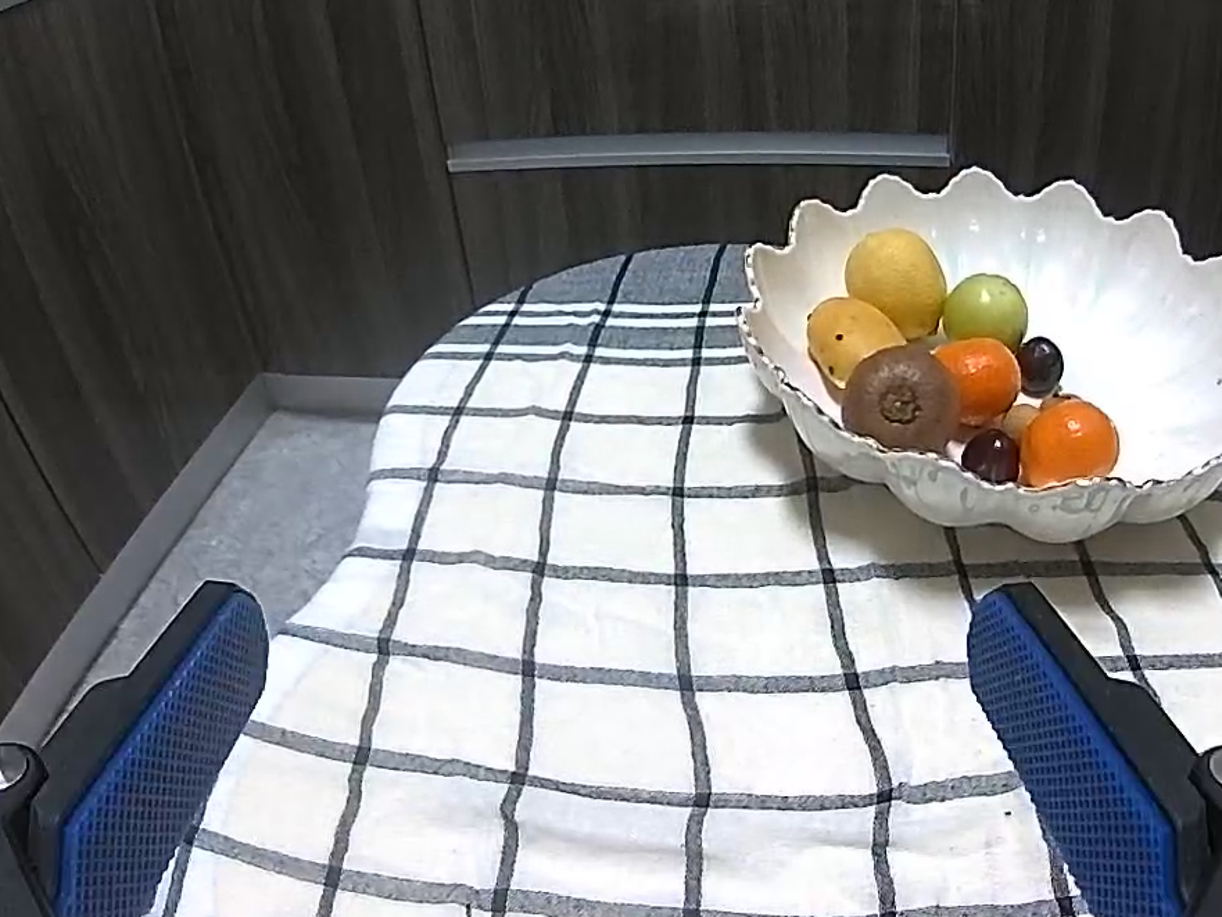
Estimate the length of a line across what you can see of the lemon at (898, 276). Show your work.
Real size ≈ 5.9 cm
Opposite edges: (856, 244), (943, 311)
Apparent size = sqrt((943 - 856)^2 + (311 - 244)^2) = 110 px
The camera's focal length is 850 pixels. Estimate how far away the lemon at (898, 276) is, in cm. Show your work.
Depth = focal length * real size / apparent size = 850 * 5.9 / 110 = 45.6 cm
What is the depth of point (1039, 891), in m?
0.206
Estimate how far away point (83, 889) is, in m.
0.055
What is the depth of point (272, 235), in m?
1.103
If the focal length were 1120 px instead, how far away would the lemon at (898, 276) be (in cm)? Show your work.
Depth = focal length * real size / apparent size = 1120 * 5.9 / 110 = 60.1 cm
